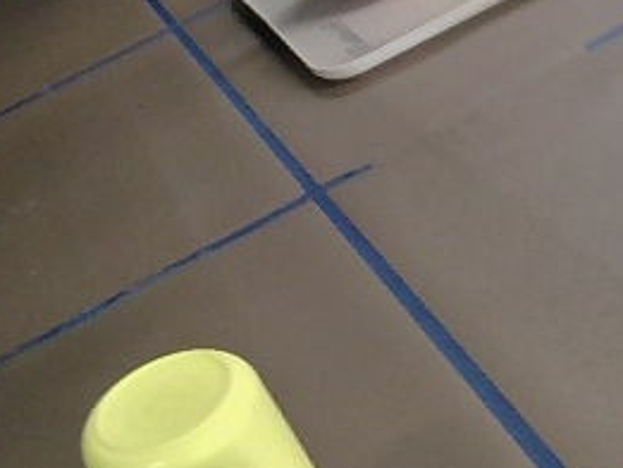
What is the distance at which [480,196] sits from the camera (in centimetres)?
64.2

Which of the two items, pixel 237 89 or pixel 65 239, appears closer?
pixel 65 239

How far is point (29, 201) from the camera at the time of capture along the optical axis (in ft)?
2.803

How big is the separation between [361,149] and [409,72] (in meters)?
0.095

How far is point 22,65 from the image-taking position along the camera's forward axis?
1108mm

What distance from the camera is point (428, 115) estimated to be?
739mm

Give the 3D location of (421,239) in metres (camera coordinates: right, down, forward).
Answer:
(0.063, 0.003, 0.629)

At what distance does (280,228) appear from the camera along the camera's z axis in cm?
69.2

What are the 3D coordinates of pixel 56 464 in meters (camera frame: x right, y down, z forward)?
(-0.135, 0.122, 0.585)

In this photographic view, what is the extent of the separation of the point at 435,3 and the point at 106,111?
0.293 m

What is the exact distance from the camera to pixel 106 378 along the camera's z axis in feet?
2.067

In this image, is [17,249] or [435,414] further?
[17,249]

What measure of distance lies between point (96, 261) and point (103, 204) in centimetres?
7.6

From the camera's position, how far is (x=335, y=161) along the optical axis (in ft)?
2.413

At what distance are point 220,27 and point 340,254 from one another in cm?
41.8

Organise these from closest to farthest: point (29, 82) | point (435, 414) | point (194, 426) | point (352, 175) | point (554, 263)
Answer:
point (194, 426) < point (435, 414) < point (554, 263) < point (352, 175) < point (29, 82)

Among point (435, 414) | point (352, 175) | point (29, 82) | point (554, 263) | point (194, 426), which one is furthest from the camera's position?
point (29, 82)

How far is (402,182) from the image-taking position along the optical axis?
2.246ft

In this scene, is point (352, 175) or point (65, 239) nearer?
point (352, 175)

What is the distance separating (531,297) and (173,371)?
26.4 centimetres

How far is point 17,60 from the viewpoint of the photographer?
3.699 ft

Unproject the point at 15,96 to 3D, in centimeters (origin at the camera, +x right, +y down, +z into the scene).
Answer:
(-28.1, -13.0, 104.7)

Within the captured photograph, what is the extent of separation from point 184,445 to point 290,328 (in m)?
0.295
